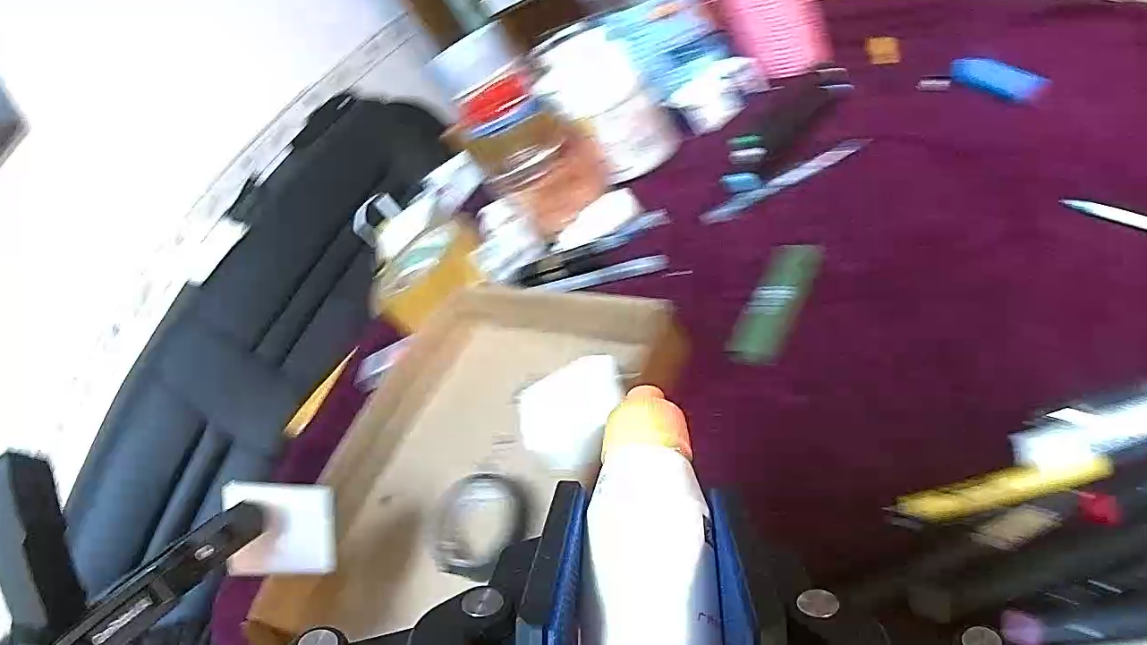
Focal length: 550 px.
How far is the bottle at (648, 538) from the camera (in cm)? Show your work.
Real size ≈ 2.4 cm
Edges: (586, 538), (711, 538)
Size in the image = 711 - 586 = 125 px
Depth = focal length * real size / size in the image = 550 * 2.4 / 125 = 10.6 cm
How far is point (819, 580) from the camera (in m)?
0.204
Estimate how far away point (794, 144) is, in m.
0.396
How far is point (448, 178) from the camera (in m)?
1.127
